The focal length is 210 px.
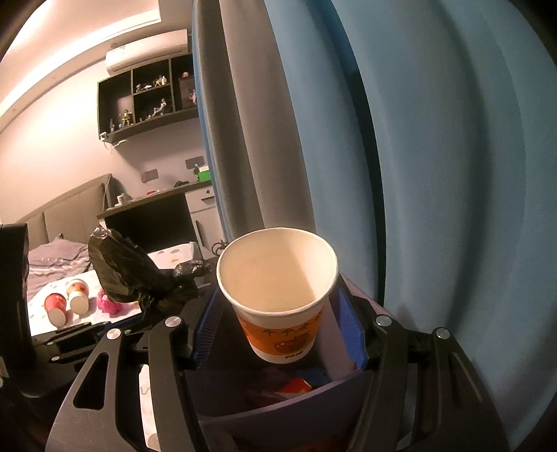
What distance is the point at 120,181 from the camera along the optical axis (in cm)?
162.0

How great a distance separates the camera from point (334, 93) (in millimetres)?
188

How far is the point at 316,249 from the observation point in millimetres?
131

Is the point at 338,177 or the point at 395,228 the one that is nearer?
the point at 395,228

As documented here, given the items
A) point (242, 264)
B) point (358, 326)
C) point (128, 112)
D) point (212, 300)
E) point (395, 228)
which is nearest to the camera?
point (358, 326)

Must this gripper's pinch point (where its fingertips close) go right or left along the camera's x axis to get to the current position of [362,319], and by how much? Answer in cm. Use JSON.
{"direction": "right", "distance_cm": 3.4}

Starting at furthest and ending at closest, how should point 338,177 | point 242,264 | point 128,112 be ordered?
1. point 128,112
2. point 338,177
3. point 242,264

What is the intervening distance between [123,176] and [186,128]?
2.481 feet

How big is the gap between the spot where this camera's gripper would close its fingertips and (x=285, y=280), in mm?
18

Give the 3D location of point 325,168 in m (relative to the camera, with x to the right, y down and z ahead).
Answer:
(0.062, -0.074, 0.259)

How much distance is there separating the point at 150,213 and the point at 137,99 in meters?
1.007

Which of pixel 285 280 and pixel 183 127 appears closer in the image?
pixel 285 280

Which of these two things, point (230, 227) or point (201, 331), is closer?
point (201, 331)

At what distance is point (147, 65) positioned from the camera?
46.90 inches

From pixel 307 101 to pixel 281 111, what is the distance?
0.286ft

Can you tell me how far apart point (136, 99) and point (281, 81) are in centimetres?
177.1

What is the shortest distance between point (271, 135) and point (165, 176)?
1805 mm

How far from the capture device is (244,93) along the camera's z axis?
32.1 centimetres

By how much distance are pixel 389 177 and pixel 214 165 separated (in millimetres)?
383

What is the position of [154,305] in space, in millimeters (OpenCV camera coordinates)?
(-105, 66, 156)

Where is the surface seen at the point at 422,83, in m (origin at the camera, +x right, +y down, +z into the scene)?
(0.100, -0.099, 0.096)

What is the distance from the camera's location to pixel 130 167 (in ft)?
5.345

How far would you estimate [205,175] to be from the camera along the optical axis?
167.8cm

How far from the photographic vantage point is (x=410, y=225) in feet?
0.497

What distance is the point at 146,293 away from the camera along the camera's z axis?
0.508 feet

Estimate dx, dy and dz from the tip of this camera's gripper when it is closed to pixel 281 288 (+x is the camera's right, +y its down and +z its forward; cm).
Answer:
(0.3, 0.6, 1.8)

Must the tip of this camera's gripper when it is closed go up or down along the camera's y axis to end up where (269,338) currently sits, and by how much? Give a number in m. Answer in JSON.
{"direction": "down", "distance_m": 0.025}
